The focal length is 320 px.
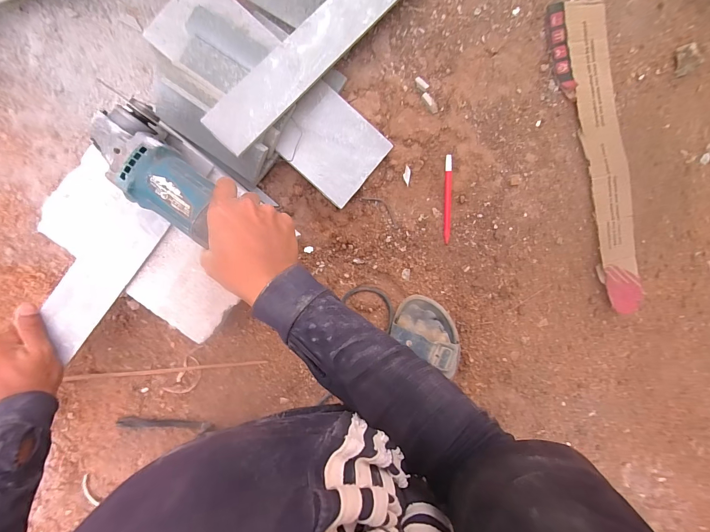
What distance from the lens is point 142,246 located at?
1.278 feet

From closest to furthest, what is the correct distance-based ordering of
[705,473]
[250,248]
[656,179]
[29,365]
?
[250,248]
[29,365]
[656,179]
[705,473]

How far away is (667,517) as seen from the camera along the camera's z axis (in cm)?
60.9

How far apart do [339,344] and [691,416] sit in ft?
2.40

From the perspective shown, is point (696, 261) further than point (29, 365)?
Yes

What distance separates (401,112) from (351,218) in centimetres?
17.8

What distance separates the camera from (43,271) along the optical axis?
0.47 meters

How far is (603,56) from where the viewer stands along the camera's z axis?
1.662 ft

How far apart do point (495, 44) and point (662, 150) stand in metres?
0.33

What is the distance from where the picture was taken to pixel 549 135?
50.8 cm

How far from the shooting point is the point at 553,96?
50.4 cm

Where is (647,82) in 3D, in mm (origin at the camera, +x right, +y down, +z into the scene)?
(483, -303, 526)

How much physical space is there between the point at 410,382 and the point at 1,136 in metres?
0.63

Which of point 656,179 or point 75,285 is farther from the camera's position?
point 656,179

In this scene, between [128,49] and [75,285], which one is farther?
[128,49]

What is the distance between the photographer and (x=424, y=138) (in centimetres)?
48.5

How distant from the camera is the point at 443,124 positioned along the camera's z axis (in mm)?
493

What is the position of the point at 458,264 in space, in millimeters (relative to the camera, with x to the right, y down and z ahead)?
(165, -2, 506)

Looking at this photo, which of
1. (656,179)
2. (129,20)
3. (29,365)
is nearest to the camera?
(29,365)

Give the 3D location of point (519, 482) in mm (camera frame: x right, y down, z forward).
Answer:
(101, 133, 195)

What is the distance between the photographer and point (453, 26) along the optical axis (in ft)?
1.59

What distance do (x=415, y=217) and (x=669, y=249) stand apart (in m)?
0.45

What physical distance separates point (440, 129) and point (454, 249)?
0.19 meters
